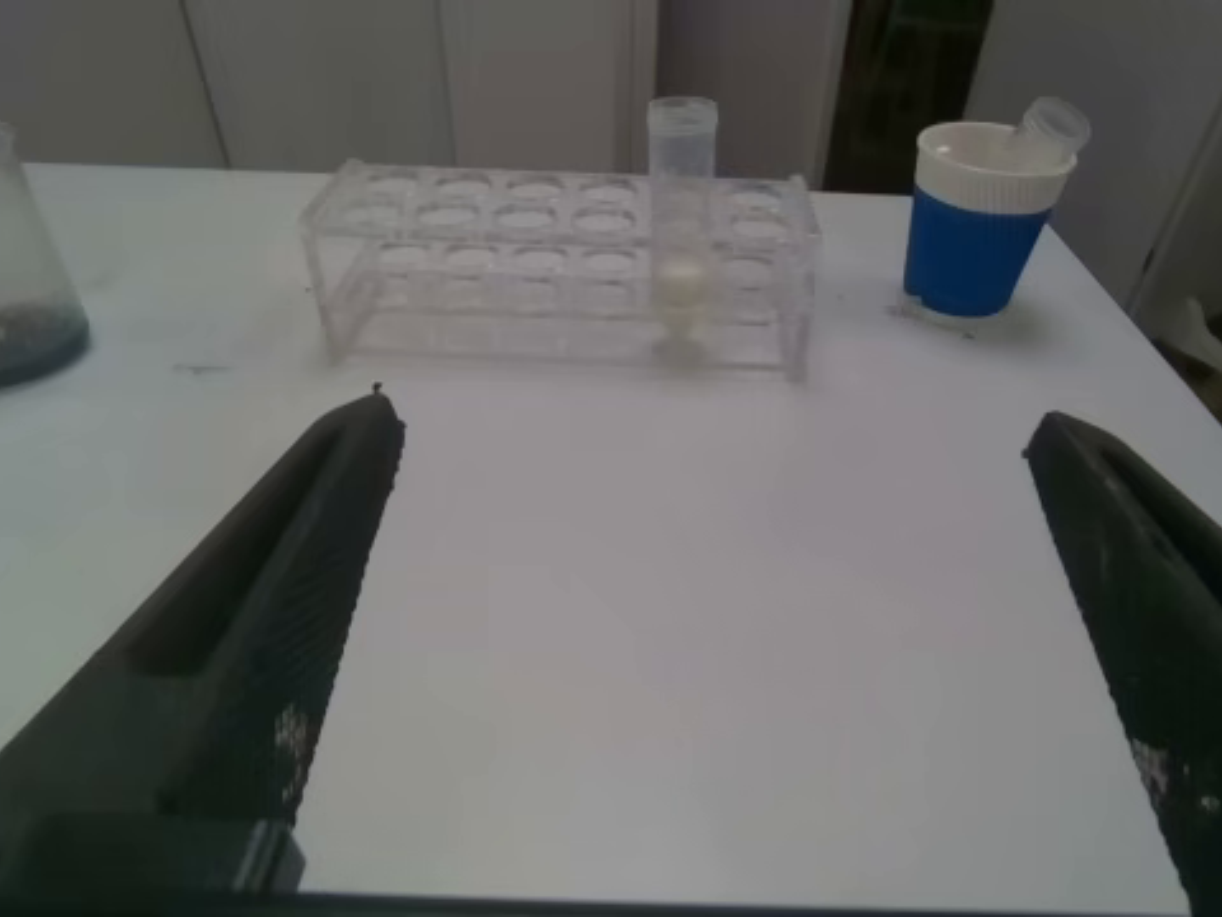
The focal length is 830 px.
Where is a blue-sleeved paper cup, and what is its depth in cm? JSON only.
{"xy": [983, 202], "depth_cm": 40.4}
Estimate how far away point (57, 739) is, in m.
0.068
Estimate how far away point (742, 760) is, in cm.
25.3
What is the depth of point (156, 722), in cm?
7.0
